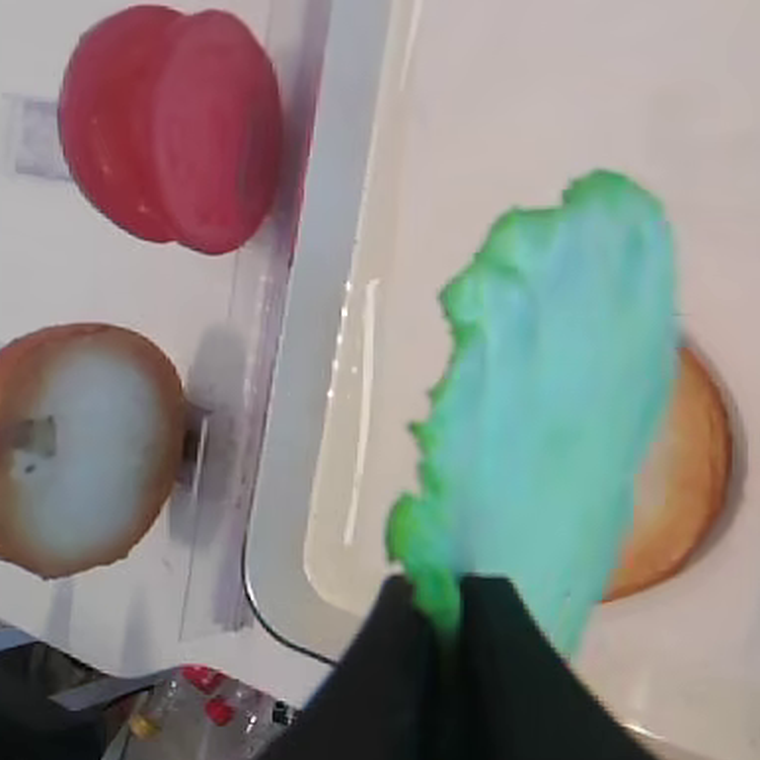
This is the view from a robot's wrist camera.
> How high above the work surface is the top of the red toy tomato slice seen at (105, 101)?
8.2 centimetres
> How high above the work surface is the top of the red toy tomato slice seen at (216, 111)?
7.3 centimetres
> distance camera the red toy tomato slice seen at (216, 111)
32.7 centimetres
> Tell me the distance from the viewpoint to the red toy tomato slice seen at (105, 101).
30.9 centimetres
